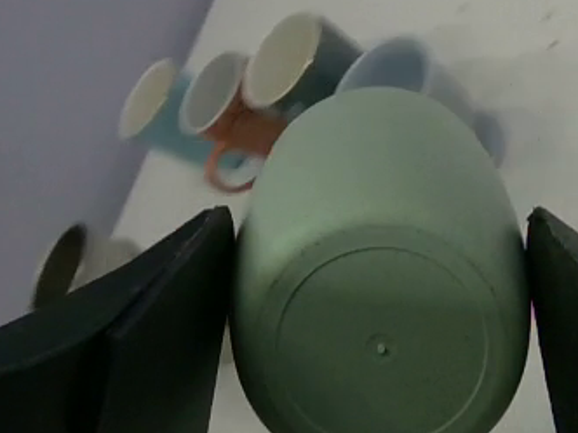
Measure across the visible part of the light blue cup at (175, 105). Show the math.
True size ≈ 7.5 cm
Edge pixels: (160, 150), (186, 76)
Size in the image = sqrt((186 - 160)^2 + (150 - 76)^2) = 78 px
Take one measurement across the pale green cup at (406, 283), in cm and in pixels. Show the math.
True size ≈ 5.2 cm
Edge pixels: (235, 283), (524, 283)
Size in the image = 524 - 235 = 289 px
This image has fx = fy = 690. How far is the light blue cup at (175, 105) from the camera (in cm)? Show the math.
Depth = focal length * true size / size in the image = 690 * 7.5 / 78 = 66.3 cm
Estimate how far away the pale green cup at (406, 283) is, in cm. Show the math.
Depth = focal length * true size / size in the image = 690 * 5.2 / 289 = 12.4 cm
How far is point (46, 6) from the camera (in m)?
0.84
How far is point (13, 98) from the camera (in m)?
0.81
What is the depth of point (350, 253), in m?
0.12
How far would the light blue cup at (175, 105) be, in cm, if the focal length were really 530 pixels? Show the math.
Depth = focal length * true size / size in the image = 530 * 7.5 / 78 = 51.0 cm
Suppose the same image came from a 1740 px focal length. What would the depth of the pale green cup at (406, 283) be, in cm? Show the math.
Depth = focal length * true size / size in the image = 1740 * 5.2 / 289 = 31.3 cm
